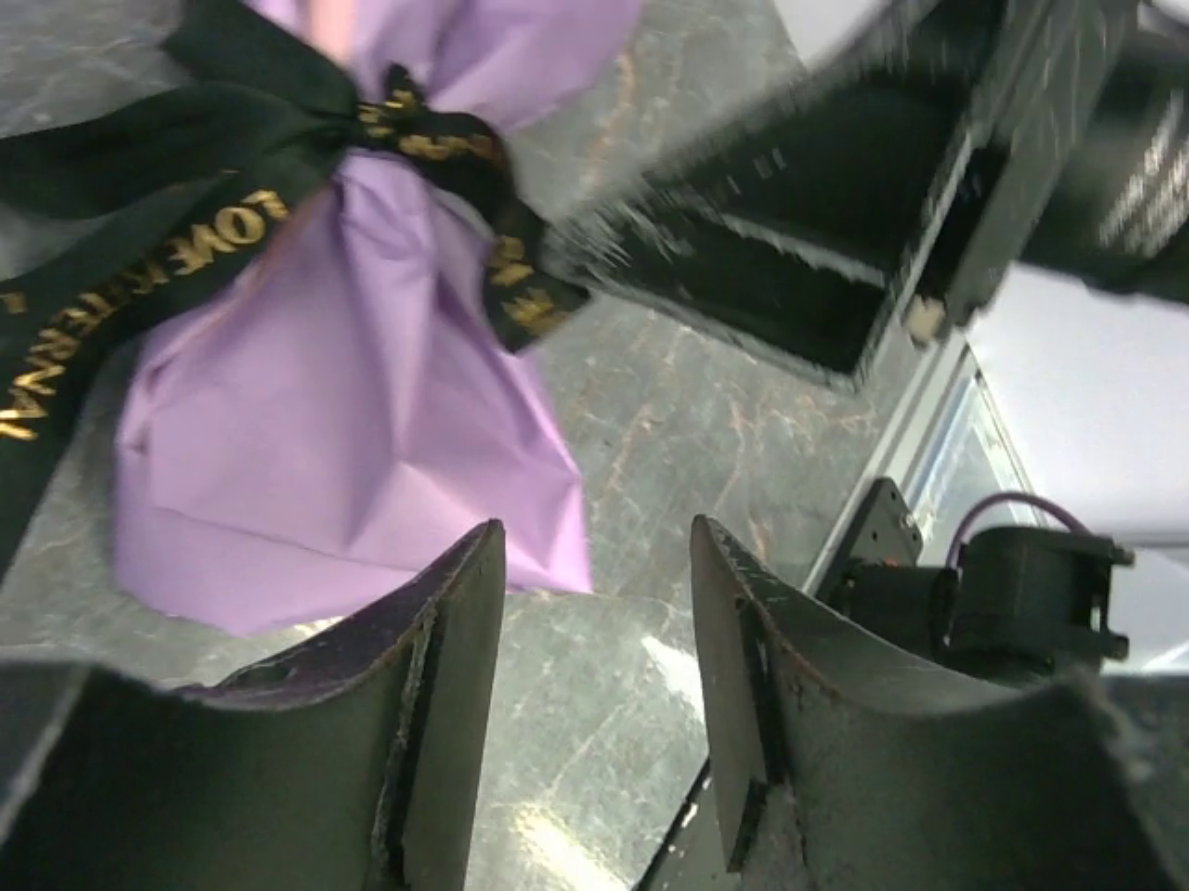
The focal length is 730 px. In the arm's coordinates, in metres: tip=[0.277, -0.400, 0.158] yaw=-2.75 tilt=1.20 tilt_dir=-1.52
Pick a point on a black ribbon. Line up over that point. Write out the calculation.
Black ribbon: at (199, 167)
Where the gripper would land: (334, 561)
Offset right in the image ≈ -0.065 m
Offset up in the image ≈ 0.100 m
Image right, in the arm's axes = (cos(yaw), sin(yaw)) = (cos(-2.75), sin(-2.75)) = (-0.924, -0.382)
Image up, in the arm's axes = (-sin(yaw), cos(yaw)) = (0.382, -0.924)
Move = offset right × image right + offset up × image up = -0.065 × (-0.924, -0.382) + 0.100 × (0.382, -0.924) = (0.098, -0.068) m
New position = tip + move = (0.277, -0.400) + (0.098, -0.068) = (0.375, -0.468) m
Distance to move = √(0.098² + (-0.068)²) = 0.119 m
Lined up before the move (within 0.02 m)? 0.119 ≥ 0.02, so no
